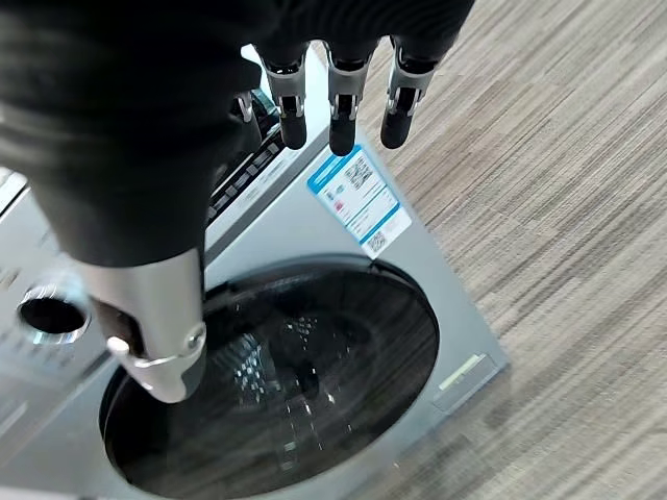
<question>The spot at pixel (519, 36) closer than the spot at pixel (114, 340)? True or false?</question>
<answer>false</answer>
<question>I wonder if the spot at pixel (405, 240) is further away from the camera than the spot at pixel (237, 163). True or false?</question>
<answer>true</answer>
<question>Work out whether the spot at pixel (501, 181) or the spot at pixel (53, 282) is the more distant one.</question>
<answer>spot at pixel (501, 181)</answer>
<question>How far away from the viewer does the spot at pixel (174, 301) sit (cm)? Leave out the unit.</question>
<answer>8.8</answer>
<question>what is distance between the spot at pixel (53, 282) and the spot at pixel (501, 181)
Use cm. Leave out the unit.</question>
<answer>97.8</answer>
